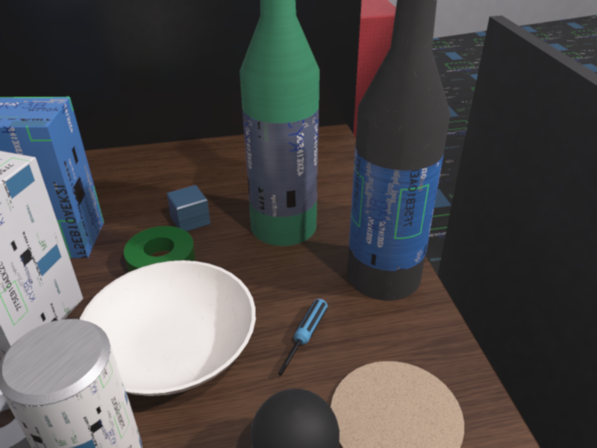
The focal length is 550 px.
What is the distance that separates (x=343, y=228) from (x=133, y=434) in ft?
1.080

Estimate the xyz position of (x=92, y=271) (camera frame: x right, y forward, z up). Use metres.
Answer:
(-0.215, 0.581, -0.050)

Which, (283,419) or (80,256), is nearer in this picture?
(283,419)

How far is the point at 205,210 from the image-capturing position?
629 mm

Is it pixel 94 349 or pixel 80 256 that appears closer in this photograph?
pixel 94 349

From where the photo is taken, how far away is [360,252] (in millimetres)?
525

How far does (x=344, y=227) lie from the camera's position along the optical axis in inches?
25.14

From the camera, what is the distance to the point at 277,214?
1.924 feet

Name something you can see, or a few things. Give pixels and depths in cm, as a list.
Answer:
- bowl (173, 324): 51.6 cm
- cube (189, 208): 61.6 cm
- screwdriver (307, 328): 49.8 cm

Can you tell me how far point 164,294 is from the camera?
0.535 meters

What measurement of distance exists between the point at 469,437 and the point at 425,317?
0.410 ft

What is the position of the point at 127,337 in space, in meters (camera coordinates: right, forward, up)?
(-0.155, 0.503, -0.103)

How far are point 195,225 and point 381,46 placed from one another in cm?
124.7

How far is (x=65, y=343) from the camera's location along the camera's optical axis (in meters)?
0.346

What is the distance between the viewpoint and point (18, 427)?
16.33 inches

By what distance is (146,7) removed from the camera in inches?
26.99

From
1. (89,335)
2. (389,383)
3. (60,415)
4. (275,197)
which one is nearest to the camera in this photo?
(60,415)

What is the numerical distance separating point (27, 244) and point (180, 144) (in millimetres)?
364
